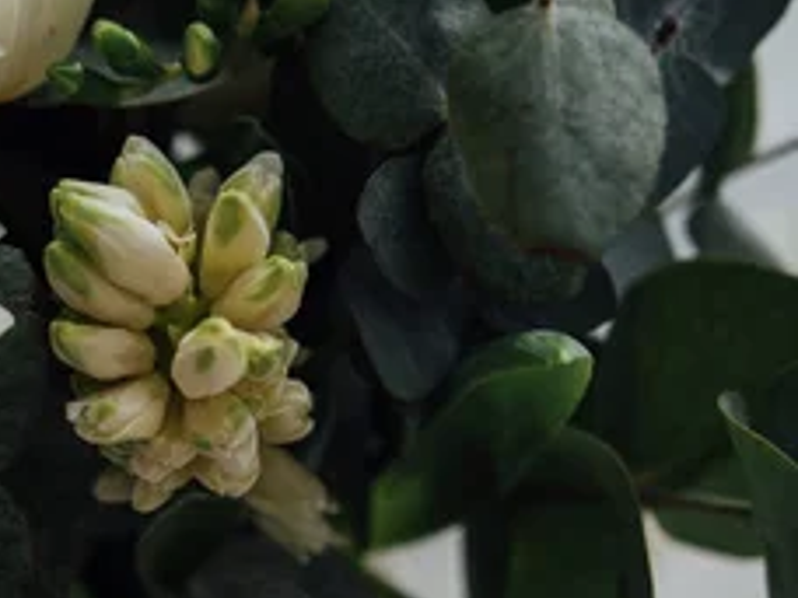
1. So is the hyacinth bud cluster near (180, 323) further from the camera than 30 cm, would you say? (yes/no)
Yes.
2. Along the viewing direction, how far away is the green leaf near (593, 554)? In centimeters, please.
Close to 73.1 cm.
3. Is the eucalyptus leaf near (558, 124) at a shallower depth than point (680, 431)? (yes/no)
Yes.
4. distance camera point (211, 354)
In centimeters, please.
The camera is 58.4 cm from point (211, 354).
5. Next, the distance between the green leaf near (593, 554) and point (211, 354). In centimeters, please.
~16.9 cm
6. Give me the direct distance from point (257, 414) to the hyacinth bud cluster near (180, 323). In centimeters, please.
Roughly 1.9 cm.
